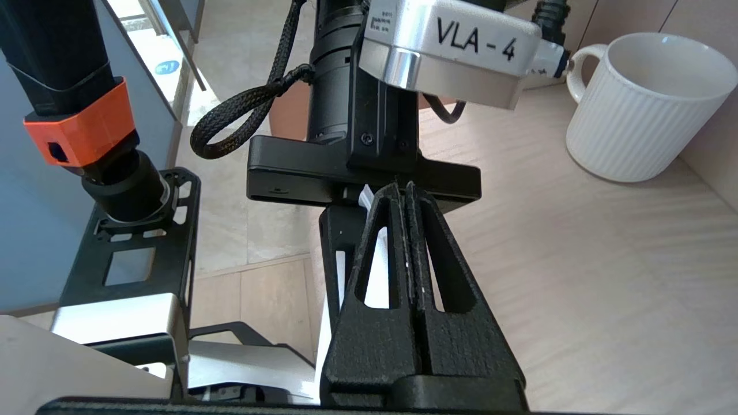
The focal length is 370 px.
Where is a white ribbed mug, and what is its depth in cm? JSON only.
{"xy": [639, 109], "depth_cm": 28.2}
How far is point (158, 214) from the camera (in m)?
0.532
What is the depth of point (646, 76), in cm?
32.7
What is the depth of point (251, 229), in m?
1.300
